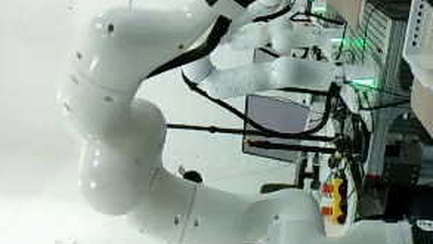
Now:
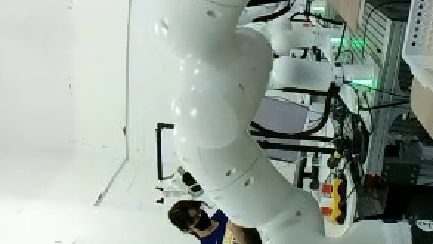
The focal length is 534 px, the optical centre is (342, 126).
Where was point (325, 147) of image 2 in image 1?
[326, 147]
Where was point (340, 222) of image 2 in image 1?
[341, 222]
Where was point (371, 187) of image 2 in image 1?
[372, 187]
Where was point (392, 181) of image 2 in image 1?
[393, 181]
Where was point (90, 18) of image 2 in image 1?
[91, 18]
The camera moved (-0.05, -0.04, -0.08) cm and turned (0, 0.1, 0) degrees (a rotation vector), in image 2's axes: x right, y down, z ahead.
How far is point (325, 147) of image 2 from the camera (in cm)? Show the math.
In image 1: (326, 147)
Lens distortion: small
Corrected for the turn = (326, 147) rotated by (0, -0.1, 0) degrees = (325, 147)
Disparity in x = 325 - 325 = 0 px, too small to triangulate
Depth ~ 247.5 cm
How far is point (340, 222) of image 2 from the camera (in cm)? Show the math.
In image 1: (341, 222)
Lens distortion: small
Corrected for the turn = (341, 222) rotated by (0, -0.1, 0) degrees = (340, 222)
Disparity in x = 340 - 340 = 0 px, too small to triangulate
Depth ~ 211.4 cm
